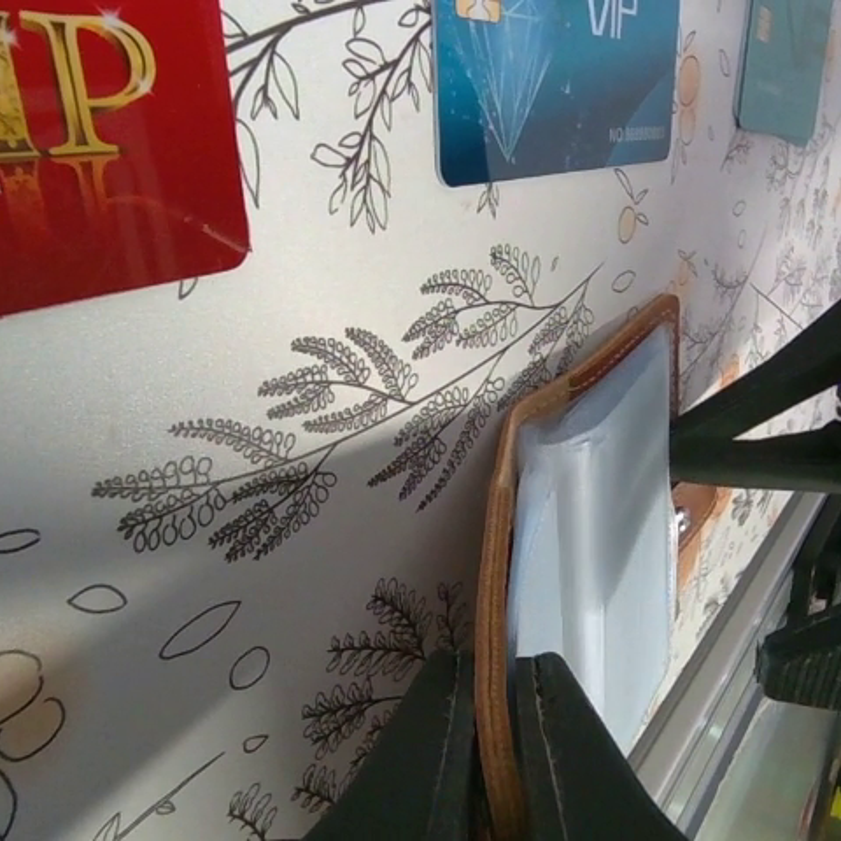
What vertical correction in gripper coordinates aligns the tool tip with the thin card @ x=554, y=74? Go 7.0 cm up.
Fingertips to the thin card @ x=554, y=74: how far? Around 10.0 cm to the thin card @ x=554, y=74.
